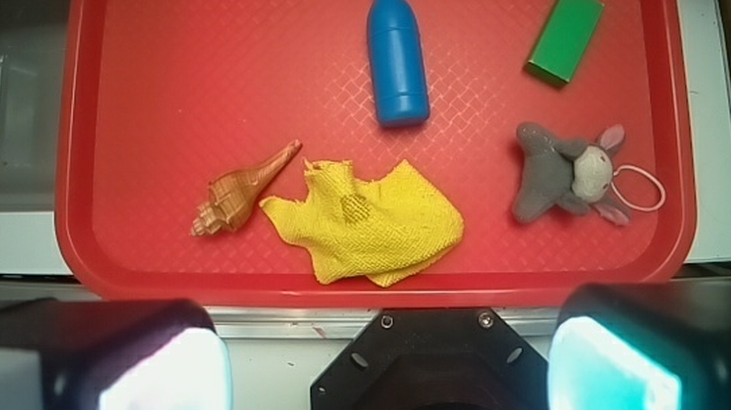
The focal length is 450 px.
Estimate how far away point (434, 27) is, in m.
0.302
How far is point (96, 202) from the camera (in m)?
0.300
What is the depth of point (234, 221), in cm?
28.4
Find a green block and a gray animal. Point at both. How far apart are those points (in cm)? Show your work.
Green block: pixel (565, 35), depth ≈ 28.5 cm
Gray animal: pixel (559, 176), depth ≈ 26.3 cm
Difference in the image plane ≈ 9.2 cm
Depth difference = 28.5 - 26.3 = 2.2 cm
Straight-line distance = √(difference in the image plane² + depth difference²) = √(9.2² + 2.2²) = 9.5 cm
